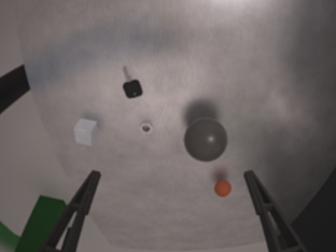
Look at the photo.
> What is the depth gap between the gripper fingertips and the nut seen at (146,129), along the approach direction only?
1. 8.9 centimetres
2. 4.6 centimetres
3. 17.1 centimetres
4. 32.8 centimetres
3
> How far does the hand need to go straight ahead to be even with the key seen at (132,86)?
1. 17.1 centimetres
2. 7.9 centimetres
1
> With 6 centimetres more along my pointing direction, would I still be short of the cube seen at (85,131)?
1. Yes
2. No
1
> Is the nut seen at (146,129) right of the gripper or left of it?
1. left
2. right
1
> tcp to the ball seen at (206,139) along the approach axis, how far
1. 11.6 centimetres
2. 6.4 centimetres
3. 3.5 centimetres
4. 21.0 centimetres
1
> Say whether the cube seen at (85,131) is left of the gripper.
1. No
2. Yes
2
